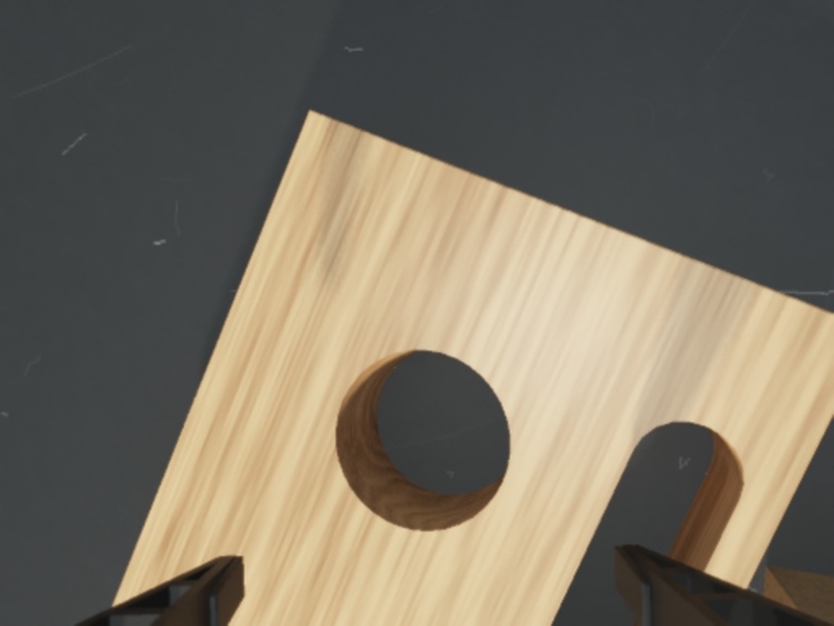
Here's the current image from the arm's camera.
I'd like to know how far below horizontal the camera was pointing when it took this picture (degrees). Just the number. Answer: 75
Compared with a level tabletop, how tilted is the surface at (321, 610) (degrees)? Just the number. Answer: 0
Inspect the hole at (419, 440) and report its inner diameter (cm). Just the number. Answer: 5
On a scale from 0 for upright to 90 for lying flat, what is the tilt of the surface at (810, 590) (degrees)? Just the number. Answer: 0
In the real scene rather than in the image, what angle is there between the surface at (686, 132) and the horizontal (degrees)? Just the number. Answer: 0
